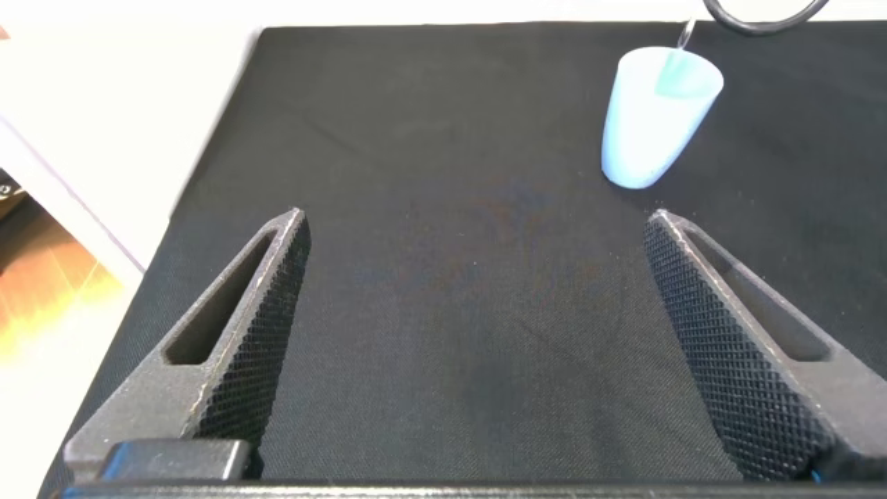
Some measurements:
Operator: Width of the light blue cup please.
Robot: 7 cm
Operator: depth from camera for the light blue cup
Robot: 39 cm
